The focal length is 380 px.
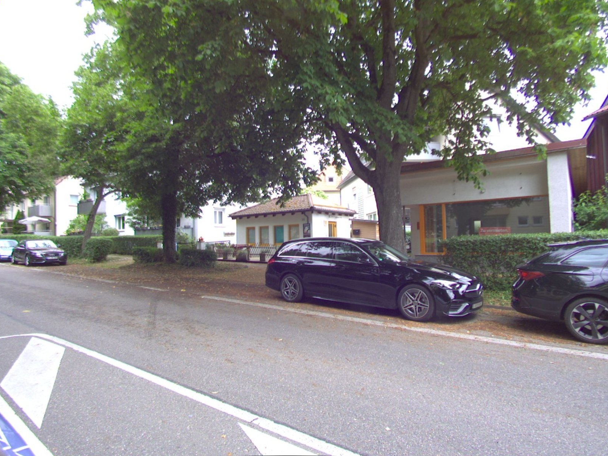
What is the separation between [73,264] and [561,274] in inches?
885

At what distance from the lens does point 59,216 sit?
138 feet

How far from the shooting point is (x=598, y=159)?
52.6 ft

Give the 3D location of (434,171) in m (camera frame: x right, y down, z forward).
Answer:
(4.85, -2.05, 14.30)

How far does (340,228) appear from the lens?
23.4m

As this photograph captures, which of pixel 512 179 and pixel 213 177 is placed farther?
pixel 213 177

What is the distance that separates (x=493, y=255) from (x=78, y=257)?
22.3 meters

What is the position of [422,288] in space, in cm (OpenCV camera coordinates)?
(201, 101, 652)

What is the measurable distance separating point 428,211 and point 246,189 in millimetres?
7987

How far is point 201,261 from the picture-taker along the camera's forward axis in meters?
15.4

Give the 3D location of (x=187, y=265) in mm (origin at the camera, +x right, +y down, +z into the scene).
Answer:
(-4910, 1517, 15730)

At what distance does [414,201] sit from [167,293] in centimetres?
991

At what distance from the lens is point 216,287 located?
1114 cm

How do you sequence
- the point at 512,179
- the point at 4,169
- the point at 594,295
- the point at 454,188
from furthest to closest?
the point at 4,169, the point at 454,188, the point at 512,179, the point at 594,295

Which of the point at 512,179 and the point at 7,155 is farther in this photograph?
the point at 7,155

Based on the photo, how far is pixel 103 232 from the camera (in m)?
31.8

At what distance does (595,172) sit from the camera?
16.2 m

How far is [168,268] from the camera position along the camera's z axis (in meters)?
15.9

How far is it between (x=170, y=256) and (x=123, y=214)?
19495 mm

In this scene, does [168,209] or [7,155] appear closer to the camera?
[168,209]

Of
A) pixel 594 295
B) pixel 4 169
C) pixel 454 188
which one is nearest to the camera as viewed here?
pixel 594 295

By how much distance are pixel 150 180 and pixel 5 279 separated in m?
6.61

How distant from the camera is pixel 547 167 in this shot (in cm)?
1261
